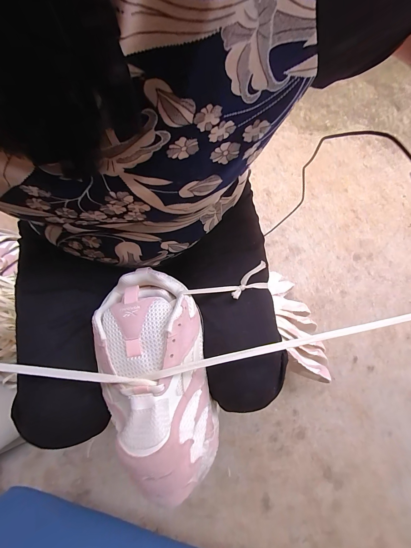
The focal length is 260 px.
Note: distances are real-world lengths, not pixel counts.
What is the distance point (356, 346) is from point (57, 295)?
2.689ft

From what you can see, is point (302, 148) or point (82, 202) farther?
point (302, 148)

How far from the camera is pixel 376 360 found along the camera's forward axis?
767 millimetres

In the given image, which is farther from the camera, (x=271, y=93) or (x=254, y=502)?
(x=254, y=502)

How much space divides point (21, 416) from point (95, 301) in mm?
154

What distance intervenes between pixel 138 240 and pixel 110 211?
74mm

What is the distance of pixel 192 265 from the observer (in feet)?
1.18

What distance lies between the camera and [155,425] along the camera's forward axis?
10.12 inches

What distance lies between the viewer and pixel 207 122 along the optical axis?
190 millimetres

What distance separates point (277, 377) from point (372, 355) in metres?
0.62

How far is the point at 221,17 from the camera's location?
5.56 inches

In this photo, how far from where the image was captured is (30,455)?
67.6cm

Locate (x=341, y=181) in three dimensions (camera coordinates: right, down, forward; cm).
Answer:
(52.7, -35.7, 99.7)

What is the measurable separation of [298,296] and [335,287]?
132 mm

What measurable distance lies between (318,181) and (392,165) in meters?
0.33

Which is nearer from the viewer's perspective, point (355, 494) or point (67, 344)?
point (67, 344)

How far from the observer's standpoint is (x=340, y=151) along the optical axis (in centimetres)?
104.9

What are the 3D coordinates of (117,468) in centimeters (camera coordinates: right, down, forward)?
(-23.2, 51.3, 67.8)

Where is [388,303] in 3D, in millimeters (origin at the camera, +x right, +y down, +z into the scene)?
(595, 95, 835)

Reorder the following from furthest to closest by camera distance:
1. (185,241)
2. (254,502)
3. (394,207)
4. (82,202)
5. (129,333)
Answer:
(394,207) > (254,502) > (185,241) > (129,333) > (82,202)

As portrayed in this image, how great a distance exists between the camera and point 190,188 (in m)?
0.23

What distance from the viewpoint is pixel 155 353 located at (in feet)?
0.89

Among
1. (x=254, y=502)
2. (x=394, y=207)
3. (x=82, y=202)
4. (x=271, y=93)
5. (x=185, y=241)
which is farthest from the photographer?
(x=394, y=207)
